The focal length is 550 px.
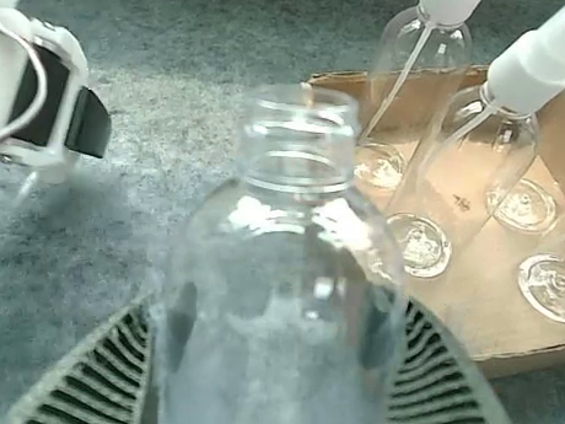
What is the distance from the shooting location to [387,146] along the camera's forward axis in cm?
31.7

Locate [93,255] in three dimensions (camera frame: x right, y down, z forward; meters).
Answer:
(-0.087, 0.020, 0.252)

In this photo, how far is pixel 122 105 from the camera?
308 mm

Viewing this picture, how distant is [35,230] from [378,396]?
0.671ft

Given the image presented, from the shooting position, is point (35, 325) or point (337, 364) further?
point (35, 325)

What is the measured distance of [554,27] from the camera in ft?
0.555

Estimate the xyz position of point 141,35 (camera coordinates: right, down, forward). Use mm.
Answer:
(-90, -113, 347)

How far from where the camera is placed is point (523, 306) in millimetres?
271

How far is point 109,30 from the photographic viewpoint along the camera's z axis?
34.4 centimetres

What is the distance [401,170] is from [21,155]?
0.647 ft

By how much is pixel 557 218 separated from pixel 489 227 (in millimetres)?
40

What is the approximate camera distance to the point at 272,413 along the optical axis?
0.100 metres

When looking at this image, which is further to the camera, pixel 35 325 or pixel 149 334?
pixel 35 325

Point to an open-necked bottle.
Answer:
(283, 250)

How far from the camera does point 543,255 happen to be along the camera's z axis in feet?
0.952

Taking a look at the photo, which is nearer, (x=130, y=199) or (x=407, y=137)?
(x=130, y=199)

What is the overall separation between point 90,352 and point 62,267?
162 mm

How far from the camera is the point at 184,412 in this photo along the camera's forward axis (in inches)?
4.08
